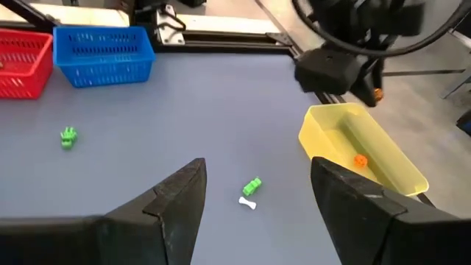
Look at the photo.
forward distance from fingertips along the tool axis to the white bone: 7.4 inches.
